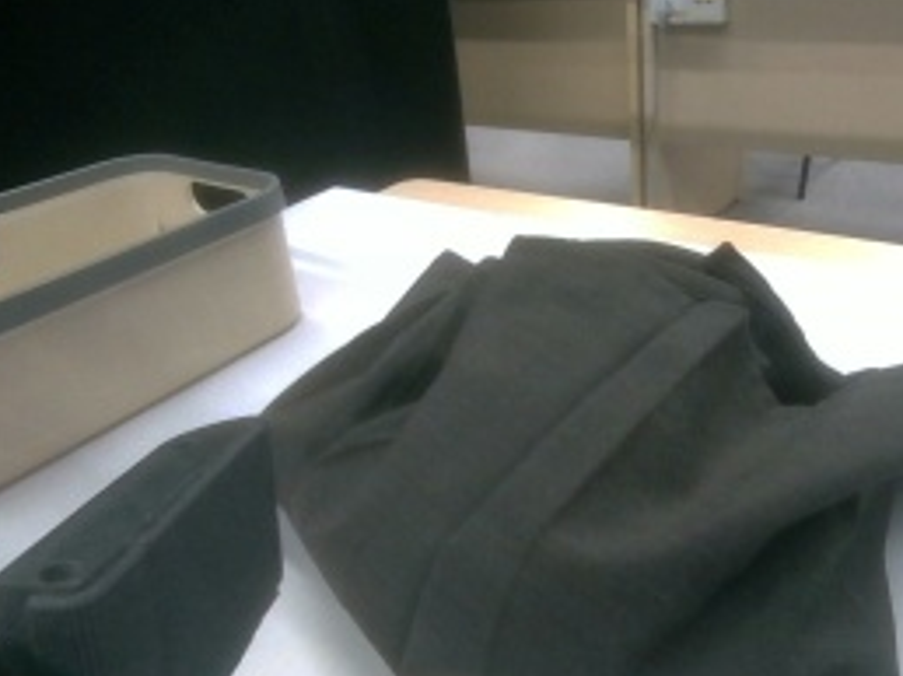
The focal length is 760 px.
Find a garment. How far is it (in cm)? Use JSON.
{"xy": [610, 467], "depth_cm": 23.8}
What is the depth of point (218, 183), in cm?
50.2
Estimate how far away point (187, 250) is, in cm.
41.1
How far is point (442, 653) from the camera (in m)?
0.224
